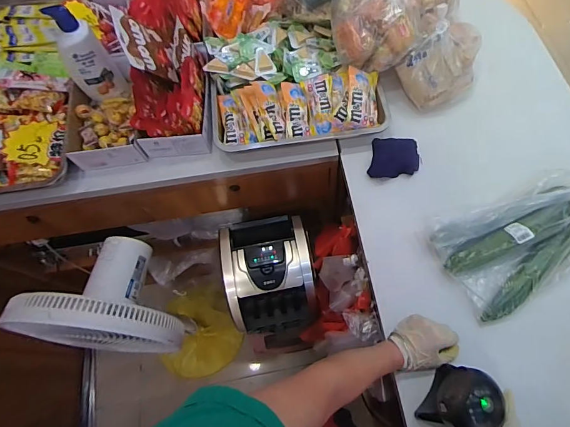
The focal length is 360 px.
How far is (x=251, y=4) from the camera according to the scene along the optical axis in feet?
3.029

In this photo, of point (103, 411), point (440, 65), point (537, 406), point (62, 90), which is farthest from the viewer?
point (103, 411)

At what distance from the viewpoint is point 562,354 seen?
589mm

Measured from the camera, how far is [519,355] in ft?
1.998

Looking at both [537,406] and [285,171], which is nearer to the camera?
[537,406]

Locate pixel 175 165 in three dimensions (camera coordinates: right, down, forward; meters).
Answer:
(-0.247, -0.111, 0.849)

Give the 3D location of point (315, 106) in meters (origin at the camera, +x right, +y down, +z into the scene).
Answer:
(0.070, -0.237, 0.787)

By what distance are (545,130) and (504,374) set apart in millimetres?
572

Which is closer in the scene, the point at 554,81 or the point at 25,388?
the point at 554,81

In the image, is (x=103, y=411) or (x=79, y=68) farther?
(x=103, y=411)

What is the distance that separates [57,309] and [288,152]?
21.60 inches

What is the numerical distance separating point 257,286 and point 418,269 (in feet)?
1.441

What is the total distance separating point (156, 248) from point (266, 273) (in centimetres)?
69.0

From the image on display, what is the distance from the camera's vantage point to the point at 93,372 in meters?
1.469

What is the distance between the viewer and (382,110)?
81.2 cm

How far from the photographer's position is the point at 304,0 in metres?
0.814

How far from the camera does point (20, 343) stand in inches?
44.45

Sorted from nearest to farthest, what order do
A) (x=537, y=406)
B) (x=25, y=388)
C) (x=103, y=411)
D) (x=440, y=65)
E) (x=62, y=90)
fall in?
(x=537, y=406)
(x=440, y=65)
(x=62, y=90)
(x=25, y=388)
(x=103, y=411)

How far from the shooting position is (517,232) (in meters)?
0.625

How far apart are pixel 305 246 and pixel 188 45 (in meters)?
0.565

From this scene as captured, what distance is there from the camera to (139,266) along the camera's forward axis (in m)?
0.870

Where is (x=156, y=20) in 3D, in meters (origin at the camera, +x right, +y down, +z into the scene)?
(-0.292, -0.445, 0.859)

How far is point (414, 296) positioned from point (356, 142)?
1.221ft
